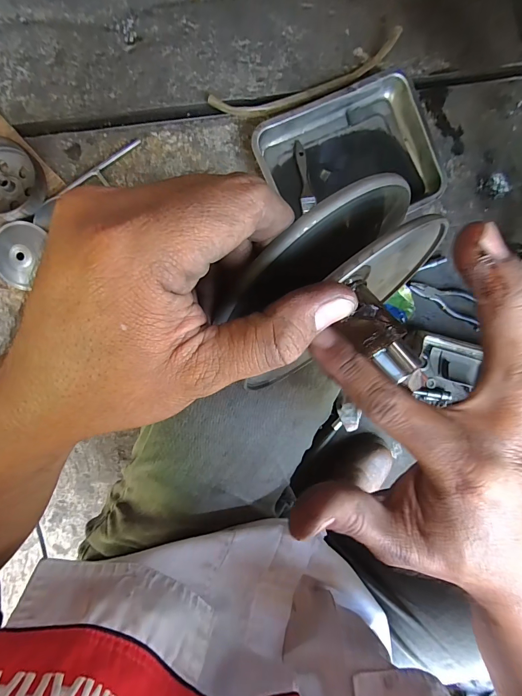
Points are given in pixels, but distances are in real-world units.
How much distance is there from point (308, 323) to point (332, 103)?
0.733 m

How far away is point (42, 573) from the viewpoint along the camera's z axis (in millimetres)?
201

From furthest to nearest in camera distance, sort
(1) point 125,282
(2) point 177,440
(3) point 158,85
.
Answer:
(3) point 158,85 > (2) point 177,440 > (1) point 125,282

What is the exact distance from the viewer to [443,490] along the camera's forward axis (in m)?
0.147

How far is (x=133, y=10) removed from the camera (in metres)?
0.687

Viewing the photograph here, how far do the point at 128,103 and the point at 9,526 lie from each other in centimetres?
71.8

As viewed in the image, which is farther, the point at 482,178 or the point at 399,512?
the point at 482,178

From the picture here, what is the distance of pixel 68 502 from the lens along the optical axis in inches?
26.21

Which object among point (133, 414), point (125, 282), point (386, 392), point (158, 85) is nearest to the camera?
point (125, 282)

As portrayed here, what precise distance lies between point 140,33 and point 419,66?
1.950ft

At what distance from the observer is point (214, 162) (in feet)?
2.167

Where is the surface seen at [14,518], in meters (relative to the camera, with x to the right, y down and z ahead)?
(-0.141, 0.098, 0.193)

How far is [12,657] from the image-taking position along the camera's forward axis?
0.499 feet

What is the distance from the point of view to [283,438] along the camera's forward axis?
289 mm

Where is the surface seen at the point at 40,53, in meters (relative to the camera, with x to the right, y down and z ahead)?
(-0.416, -0.557, 0.635)

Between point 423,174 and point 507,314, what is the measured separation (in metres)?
0.748

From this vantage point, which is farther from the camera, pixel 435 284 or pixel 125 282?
pixel 435 284

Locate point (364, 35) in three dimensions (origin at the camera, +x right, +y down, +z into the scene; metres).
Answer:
(0.225, -0.680, 0.731)

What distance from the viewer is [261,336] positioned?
0.115m

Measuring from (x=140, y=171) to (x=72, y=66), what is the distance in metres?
0.232

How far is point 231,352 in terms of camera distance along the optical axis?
0.383 feet

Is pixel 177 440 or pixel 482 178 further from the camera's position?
pixel 482 178
